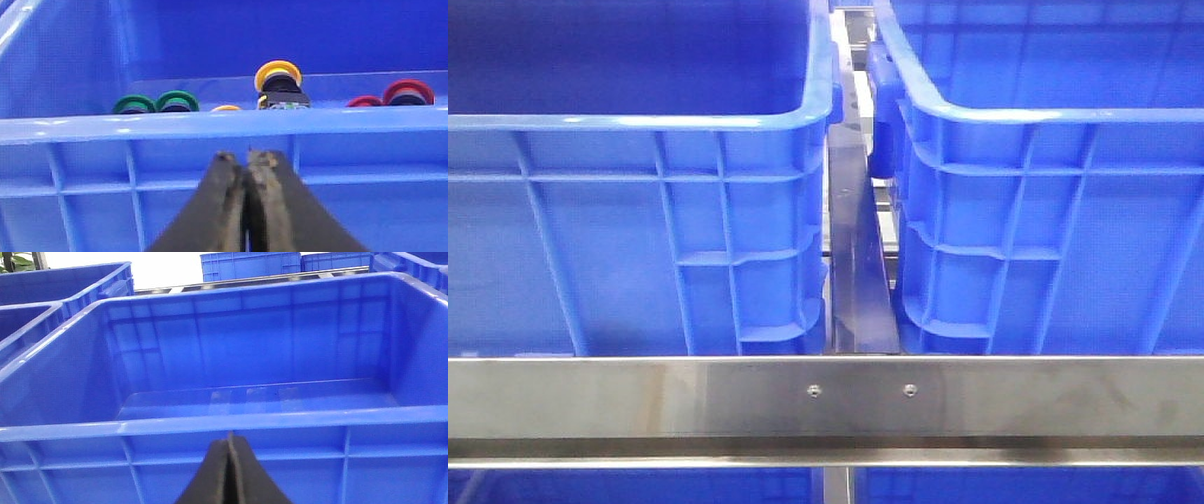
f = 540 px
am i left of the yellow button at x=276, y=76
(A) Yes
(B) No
A
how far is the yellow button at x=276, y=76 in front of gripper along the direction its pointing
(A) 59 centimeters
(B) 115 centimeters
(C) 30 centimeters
C
